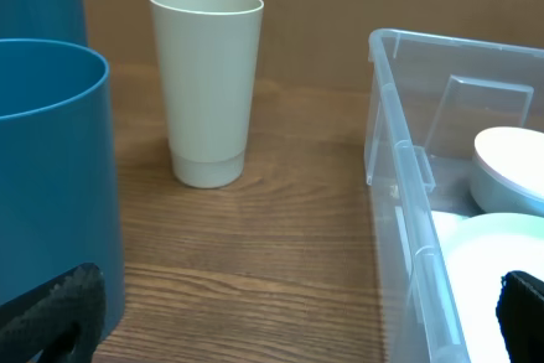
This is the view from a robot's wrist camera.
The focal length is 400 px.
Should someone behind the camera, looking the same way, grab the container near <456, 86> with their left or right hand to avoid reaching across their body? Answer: right
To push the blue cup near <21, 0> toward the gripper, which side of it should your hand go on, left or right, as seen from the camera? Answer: left
